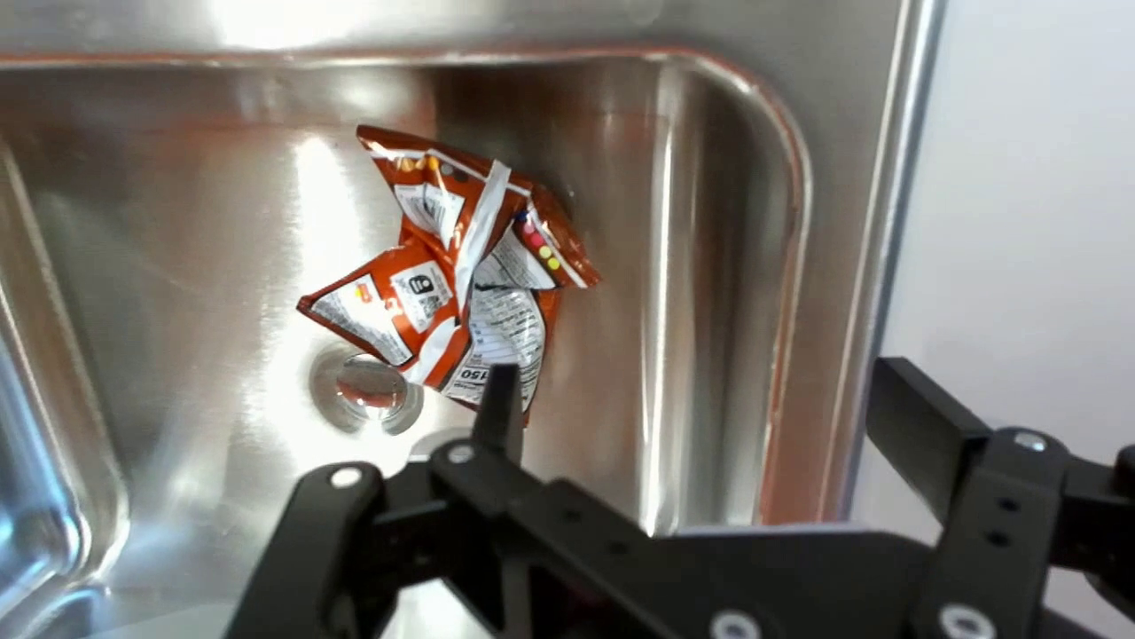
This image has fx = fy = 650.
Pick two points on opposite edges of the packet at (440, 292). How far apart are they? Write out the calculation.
Real size ≈ 11.2 cm
Endpoints: (404, 378), (496, 160)
Size in pixels = √((496 − 404)² + (378 − 160)²) = 237 px
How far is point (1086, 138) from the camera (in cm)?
19.7
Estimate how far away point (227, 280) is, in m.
0.361
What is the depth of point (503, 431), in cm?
12.6
